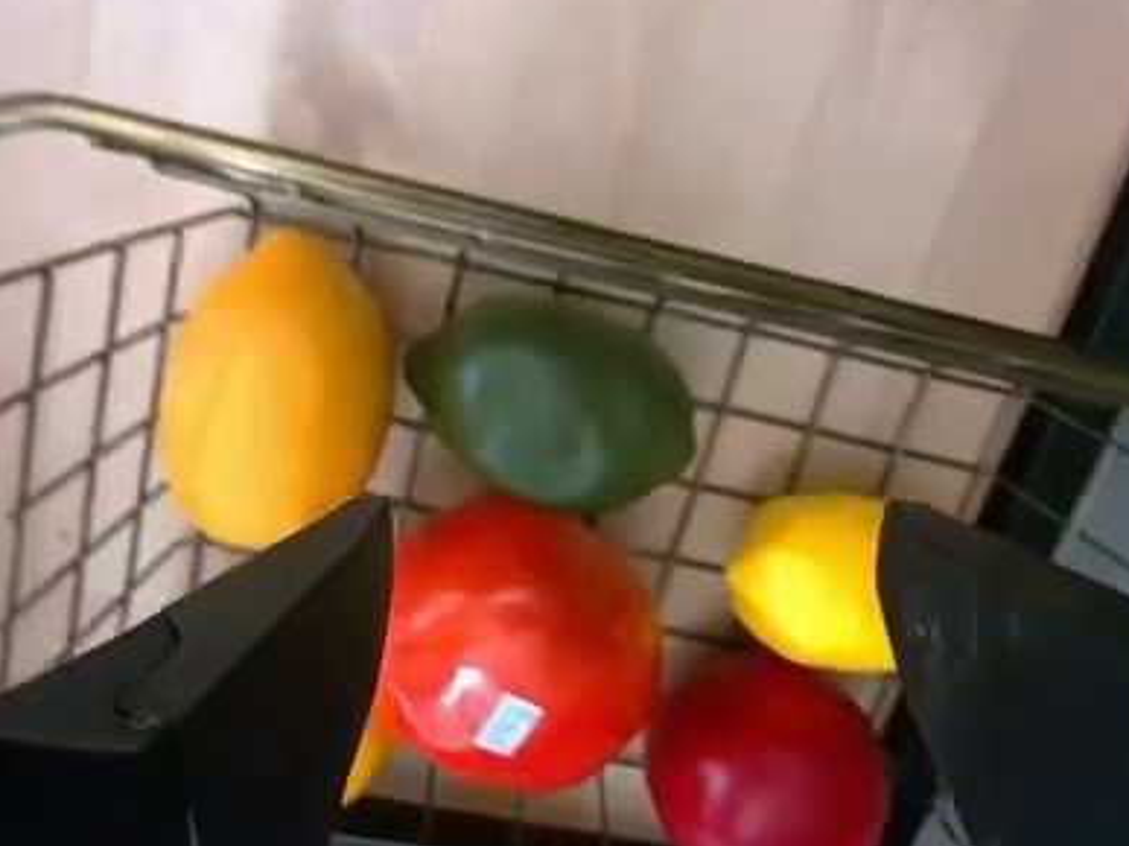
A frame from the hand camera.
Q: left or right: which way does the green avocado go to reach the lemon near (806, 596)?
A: right
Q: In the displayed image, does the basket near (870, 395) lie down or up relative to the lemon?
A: up
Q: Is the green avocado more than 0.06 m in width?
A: No.
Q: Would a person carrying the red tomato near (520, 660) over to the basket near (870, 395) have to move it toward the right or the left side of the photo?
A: right
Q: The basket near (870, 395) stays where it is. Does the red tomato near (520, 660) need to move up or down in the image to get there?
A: up
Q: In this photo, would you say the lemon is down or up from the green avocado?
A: down
